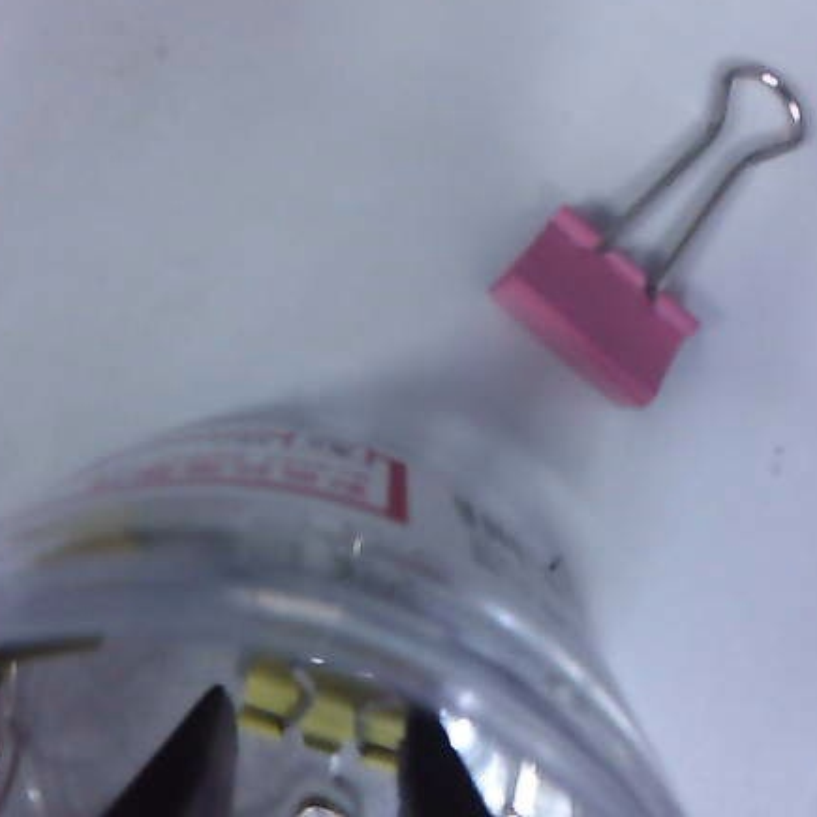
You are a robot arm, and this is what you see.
> Is the pink clip at (598,301) to the gripper's left or to its right?
Right.
